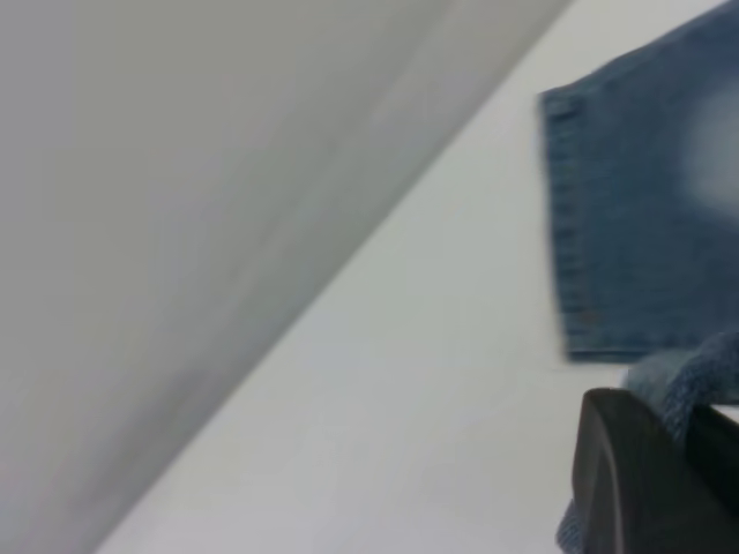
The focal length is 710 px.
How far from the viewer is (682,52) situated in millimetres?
421

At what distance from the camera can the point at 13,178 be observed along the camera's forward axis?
44.3cm

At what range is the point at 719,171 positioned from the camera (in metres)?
0.381

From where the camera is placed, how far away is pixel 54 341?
0.515 metres

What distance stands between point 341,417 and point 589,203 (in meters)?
0.207

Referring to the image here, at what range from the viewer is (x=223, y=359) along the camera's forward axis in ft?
1.851

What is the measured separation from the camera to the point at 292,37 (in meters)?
0.482

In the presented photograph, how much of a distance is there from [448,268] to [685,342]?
155mm

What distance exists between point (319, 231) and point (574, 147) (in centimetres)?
20.6

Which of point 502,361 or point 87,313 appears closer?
point 502,361

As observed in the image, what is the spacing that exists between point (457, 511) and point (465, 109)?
288 millimetres

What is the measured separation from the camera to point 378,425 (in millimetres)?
447

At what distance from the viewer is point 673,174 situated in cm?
39.5

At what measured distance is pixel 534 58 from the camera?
1.631 feet

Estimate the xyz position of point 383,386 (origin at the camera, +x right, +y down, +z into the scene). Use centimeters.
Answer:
(0.4, 6.5, 45.6)

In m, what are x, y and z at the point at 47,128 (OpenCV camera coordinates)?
(-0.202, -0.097, 0.438)

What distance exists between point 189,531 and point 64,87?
0.307 metres

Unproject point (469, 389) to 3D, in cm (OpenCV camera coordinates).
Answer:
(5.5, 6.2, 42.1)

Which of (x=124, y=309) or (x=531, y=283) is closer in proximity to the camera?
(x=531, y=283)

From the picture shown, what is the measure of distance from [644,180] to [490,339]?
0.126m
